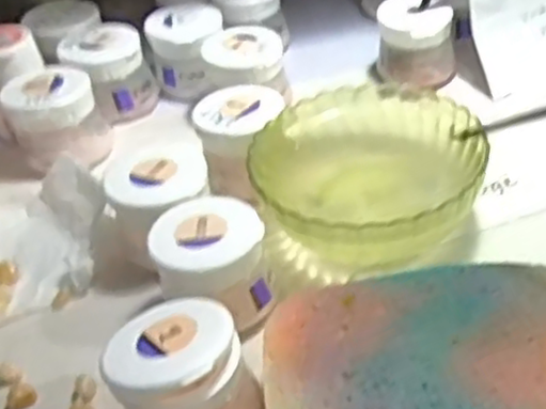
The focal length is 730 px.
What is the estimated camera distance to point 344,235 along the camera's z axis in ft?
1.123

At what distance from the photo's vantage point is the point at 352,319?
12.21 inches

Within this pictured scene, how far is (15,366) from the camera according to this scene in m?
0.377

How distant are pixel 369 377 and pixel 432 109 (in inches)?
7.54

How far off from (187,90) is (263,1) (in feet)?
0.278

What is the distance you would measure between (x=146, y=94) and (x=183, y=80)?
26 millimetres

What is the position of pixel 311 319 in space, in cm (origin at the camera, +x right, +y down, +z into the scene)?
(1.7, 4.9, 31.5)

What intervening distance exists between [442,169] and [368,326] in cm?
13.1

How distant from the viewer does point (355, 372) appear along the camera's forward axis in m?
0.288

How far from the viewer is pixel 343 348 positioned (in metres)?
0.299

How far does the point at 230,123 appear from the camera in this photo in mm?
422

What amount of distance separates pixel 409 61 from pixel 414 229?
0.202m

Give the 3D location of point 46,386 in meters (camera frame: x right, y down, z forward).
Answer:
(-0.101, 0.085, 0.365)

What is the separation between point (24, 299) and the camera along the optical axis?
1.346 ft

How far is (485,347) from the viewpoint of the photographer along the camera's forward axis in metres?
0.284

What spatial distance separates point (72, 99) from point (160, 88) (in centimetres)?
8.6

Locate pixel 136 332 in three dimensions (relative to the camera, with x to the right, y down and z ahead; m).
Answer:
(-0.051, 0.051, 0.306)

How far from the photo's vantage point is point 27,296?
41.2 cm
